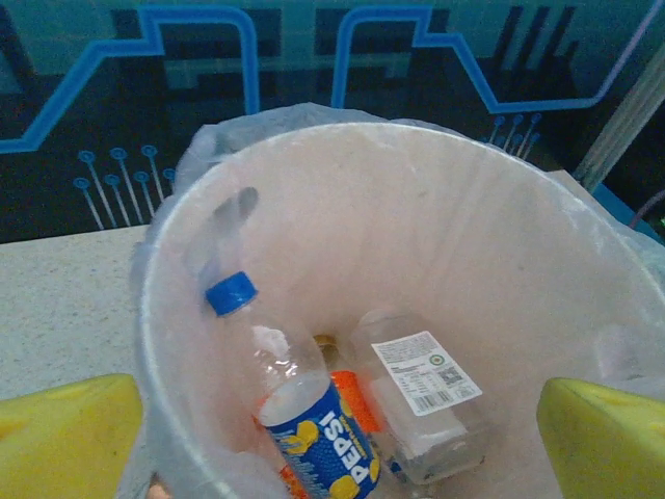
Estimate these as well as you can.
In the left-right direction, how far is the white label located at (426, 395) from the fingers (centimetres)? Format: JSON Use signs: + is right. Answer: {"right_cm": 7.0}
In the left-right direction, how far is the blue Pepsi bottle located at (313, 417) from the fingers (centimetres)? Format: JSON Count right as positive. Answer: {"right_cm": -1.6}
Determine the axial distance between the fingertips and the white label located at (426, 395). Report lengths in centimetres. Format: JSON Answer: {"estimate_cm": 16.6}
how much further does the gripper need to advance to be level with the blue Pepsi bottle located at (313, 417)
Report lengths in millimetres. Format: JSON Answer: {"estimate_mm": 116}
